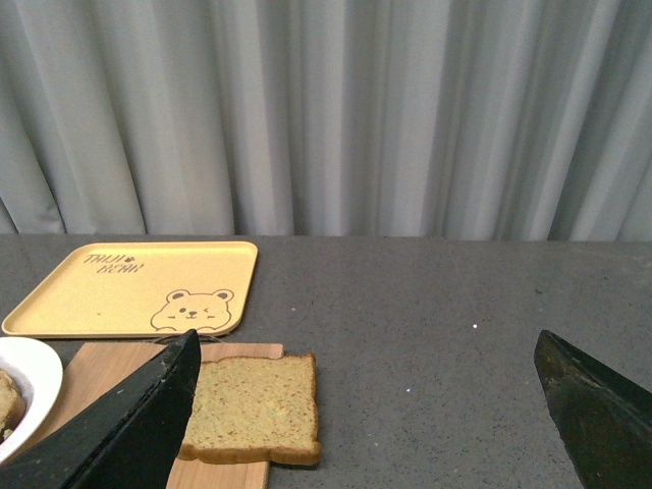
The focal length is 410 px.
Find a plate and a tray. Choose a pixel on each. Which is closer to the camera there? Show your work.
Plate: pixel (33, 364), depth ≈ 42.3 cm
Tray: pixel (112, 289), depth ≈ 59.4 cm
Comparison: 42.3 < 59.4
Closer: plate
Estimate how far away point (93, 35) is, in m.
0.585
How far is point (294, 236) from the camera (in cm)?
74.5
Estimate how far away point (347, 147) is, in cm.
67.3
